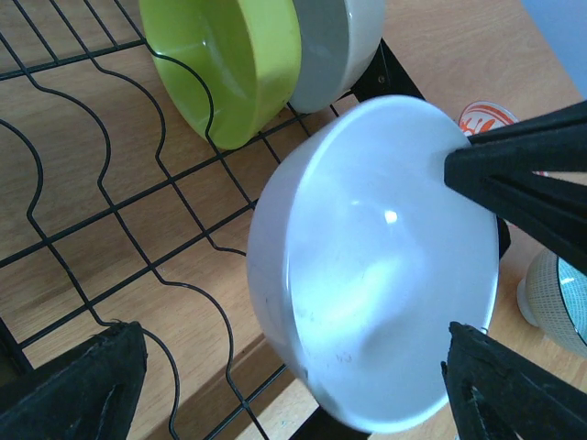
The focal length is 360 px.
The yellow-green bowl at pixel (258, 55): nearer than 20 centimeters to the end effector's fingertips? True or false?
true
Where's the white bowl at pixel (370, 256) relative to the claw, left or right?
Right, as far as I can tell.
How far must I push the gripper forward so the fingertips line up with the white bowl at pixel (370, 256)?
7.3 centimeters along the approach axis.
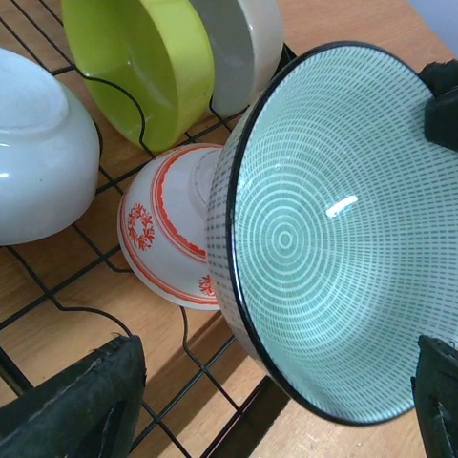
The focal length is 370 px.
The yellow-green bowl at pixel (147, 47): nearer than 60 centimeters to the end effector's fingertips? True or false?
true
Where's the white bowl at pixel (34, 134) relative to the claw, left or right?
Left, as far as I can tell.
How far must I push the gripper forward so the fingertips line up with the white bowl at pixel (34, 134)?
10.2 centimeters along the approach axis.
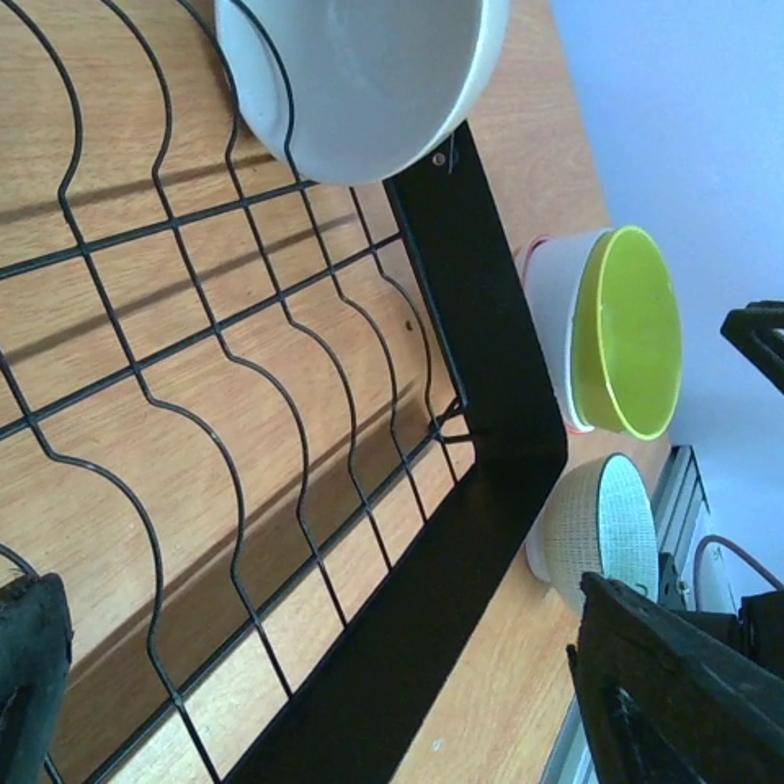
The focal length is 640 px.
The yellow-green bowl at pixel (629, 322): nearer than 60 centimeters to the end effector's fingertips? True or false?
true
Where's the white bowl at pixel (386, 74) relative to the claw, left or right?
Right, as far as I can tell.
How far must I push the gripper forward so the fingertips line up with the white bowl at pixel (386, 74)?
20.3 centimeters along the approach axis.
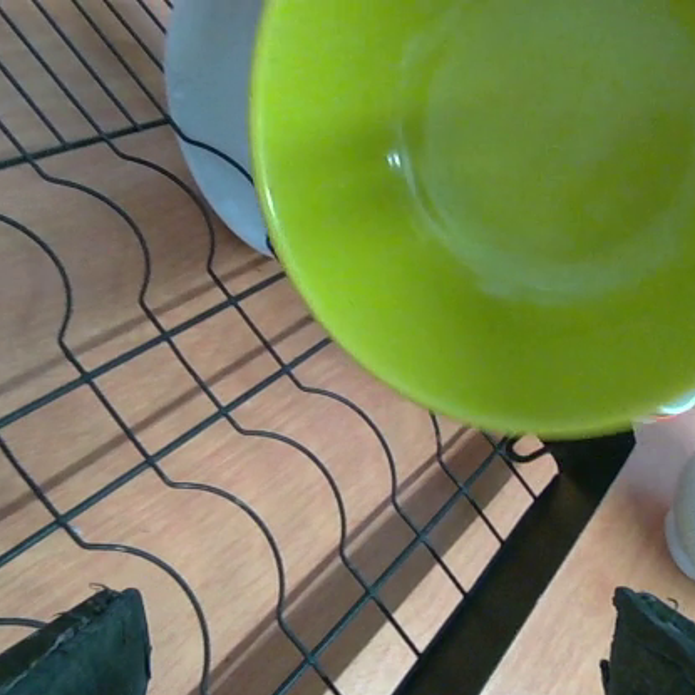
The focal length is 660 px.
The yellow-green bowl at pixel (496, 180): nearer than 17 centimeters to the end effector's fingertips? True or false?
true
